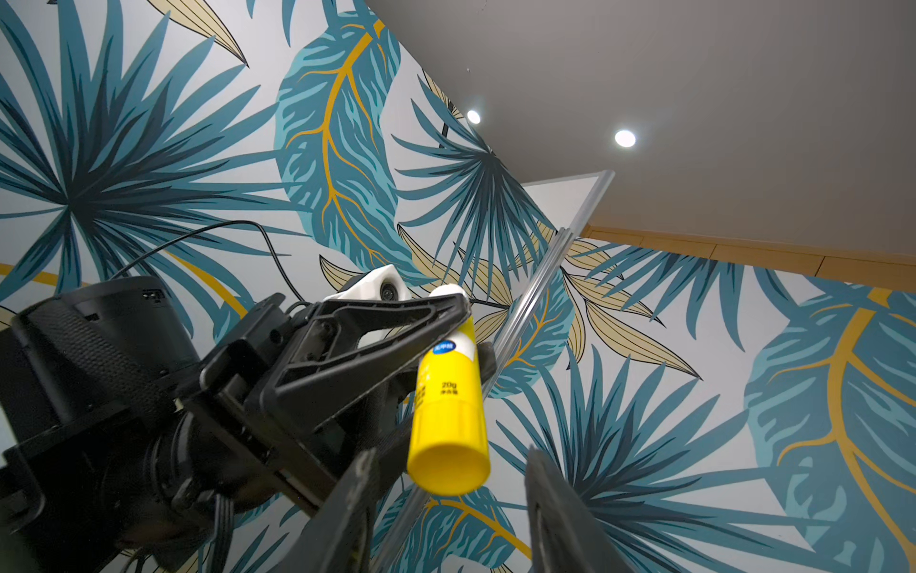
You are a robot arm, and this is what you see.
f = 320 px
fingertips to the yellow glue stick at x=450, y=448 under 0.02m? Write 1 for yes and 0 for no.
1

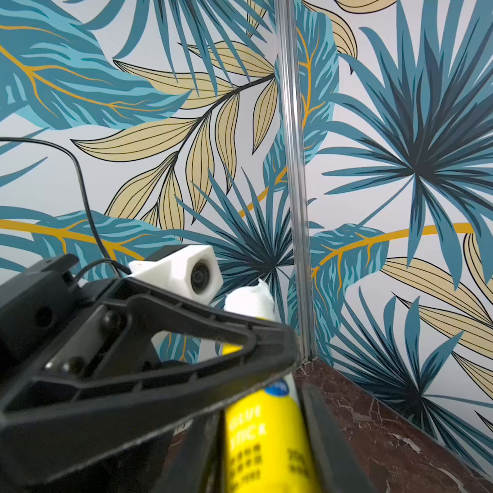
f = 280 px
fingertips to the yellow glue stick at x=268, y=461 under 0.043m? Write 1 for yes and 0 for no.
1

